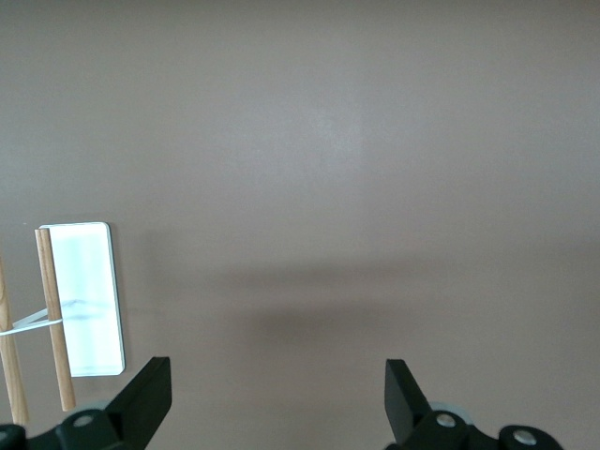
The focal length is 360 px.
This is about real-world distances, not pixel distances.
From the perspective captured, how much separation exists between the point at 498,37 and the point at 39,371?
86.4cm

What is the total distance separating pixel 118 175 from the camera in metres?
0.54

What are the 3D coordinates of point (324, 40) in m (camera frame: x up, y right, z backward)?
(0.266, 0.031, -0.510)

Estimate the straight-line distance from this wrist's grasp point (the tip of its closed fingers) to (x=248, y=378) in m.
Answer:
0.45

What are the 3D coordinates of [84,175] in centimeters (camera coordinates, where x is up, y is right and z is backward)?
(8.1, -32.9, -54.5)

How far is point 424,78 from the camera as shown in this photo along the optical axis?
0.51m

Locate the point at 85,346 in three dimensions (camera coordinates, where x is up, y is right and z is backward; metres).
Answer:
(-0.186, -0.344, -0.570)

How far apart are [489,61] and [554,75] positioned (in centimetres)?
9.2

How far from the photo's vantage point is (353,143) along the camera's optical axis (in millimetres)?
526

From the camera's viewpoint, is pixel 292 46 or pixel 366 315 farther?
pixel 366 315

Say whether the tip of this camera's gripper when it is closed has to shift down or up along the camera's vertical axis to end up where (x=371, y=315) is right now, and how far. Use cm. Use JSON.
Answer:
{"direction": "down", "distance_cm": 7.0}

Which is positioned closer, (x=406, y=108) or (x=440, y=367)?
(x=406, y=108)

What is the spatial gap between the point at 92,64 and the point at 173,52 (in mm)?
122

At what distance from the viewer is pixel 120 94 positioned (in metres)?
0.53

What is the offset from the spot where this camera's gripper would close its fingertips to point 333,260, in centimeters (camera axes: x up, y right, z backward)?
(1.6, 5.6, -38.3)

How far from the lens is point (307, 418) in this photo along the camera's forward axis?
1.899 ft

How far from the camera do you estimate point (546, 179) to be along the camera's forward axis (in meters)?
0.52

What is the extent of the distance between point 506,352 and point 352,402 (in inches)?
9.89

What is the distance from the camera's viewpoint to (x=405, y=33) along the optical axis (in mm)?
505

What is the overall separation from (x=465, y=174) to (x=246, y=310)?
0.39 meters

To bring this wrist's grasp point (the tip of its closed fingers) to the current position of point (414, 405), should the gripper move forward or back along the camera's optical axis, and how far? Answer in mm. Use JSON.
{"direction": "back", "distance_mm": 50}

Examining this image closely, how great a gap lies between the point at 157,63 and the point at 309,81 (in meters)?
0.22

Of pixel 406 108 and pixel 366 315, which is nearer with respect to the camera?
pixel 406 108

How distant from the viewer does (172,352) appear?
573 millimetres

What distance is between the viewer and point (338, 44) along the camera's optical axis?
1.672ft
